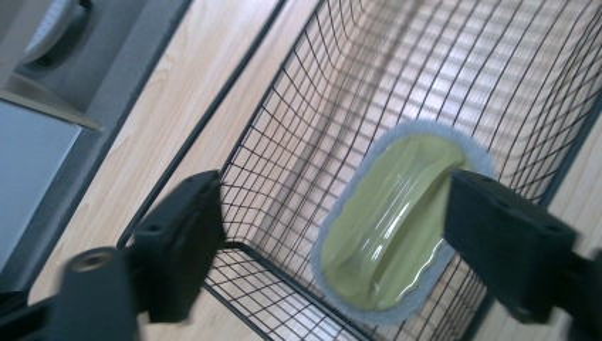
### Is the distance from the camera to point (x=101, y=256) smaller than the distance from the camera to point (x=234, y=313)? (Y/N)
Y

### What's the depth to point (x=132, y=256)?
approximately 6.4 cm

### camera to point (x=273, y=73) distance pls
approximately 27.8 cm

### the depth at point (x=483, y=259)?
approximately 8.3 cm

